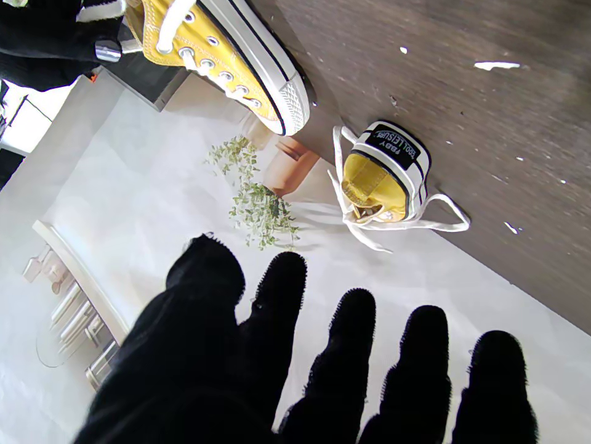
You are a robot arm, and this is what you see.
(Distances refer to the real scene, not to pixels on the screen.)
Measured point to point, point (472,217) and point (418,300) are 0.206 m apart.
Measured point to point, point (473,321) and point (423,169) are 0.314 m apart.
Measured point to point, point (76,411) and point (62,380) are 0.076 m apart.
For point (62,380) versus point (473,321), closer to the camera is point (473,321).
